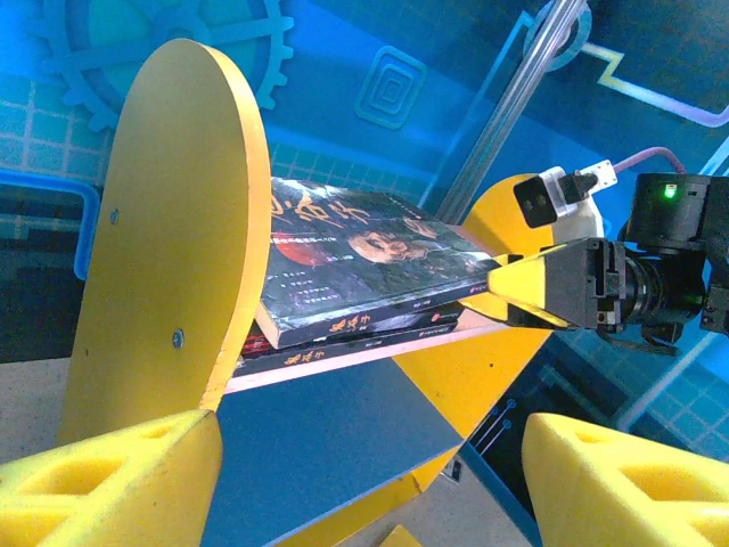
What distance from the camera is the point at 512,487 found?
86.3 cm

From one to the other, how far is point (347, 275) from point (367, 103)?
0.51 metres

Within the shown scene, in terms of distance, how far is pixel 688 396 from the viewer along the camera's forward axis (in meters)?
0.66

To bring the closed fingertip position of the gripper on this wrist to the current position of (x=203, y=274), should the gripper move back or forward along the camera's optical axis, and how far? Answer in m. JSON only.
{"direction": "forward", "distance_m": 0.130}

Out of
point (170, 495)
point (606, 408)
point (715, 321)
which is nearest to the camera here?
point (170, 495)

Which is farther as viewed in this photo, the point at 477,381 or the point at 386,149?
the point at 386,149

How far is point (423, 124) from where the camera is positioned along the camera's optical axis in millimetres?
799

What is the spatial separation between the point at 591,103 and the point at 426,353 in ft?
1.71

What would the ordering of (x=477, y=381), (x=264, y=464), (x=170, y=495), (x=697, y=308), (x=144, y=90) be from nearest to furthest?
(x=170, y=495) < (x=144, y=90) < (x=697, y=308) < (x=264, y=464) < (x=477, y=381)

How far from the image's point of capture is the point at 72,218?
55.9 centimetres

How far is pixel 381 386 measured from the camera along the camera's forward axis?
0.71m

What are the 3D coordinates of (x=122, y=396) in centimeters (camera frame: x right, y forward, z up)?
(-17.0, 30.9, -8.6)

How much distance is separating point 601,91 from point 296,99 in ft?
1.71

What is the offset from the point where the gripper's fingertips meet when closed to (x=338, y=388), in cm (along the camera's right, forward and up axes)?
(-4.0, 57.0, -13.8)

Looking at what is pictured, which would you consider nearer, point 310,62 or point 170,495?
point 170,495

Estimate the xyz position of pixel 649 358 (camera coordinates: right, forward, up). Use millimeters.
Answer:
(455, 700, -136)

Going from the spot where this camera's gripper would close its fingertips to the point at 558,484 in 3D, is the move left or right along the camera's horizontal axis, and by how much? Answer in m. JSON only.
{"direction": "right", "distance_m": 0.033}

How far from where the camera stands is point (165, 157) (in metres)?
0.25

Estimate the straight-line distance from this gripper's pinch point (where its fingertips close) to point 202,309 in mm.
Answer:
156

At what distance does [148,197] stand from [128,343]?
0.10 meters

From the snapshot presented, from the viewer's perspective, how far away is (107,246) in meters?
0.33

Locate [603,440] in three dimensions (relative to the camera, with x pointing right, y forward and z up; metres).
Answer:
(0.041, 0.076, -0.029)

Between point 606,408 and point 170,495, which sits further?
point 606,408

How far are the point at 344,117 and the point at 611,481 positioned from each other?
69.7 centimetres

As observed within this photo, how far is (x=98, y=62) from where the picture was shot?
0.48m

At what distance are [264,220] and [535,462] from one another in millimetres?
150

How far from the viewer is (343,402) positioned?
2.105 ft
